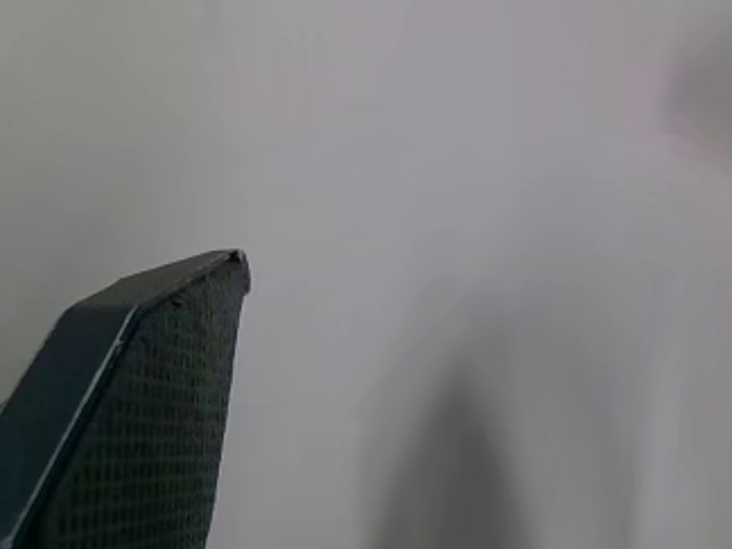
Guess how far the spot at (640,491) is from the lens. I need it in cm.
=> approximately 13.1cm
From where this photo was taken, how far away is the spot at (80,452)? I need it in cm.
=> approximately 6.5cm
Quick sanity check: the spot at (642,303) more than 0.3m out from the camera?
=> no
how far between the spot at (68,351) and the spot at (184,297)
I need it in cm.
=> approximately 1.4cm
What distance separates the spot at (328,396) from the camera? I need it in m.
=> approximately 0.145m
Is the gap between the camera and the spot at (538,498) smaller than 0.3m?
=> yes
